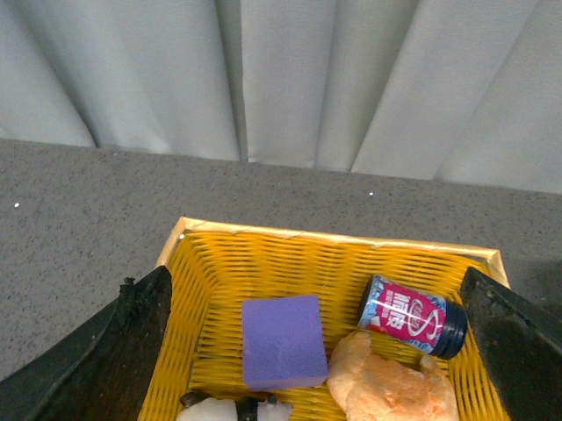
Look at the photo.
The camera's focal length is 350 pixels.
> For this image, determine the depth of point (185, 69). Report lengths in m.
The depth is 0.323 metres.
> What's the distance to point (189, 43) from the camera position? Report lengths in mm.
Point (189, 43) sits about 300 millimetres away.
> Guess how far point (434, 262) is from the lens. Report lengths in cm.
Its depth is about 30.4 centimetres.
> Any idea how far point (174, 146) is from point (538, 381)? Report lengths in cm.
My estimate is 41.3 centimetres.
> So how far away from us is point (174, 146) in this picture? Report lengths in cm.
Point (174, 146) sits about 42.4 centimetres away.
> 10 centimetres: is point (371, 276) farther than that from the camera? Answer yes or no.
Yes
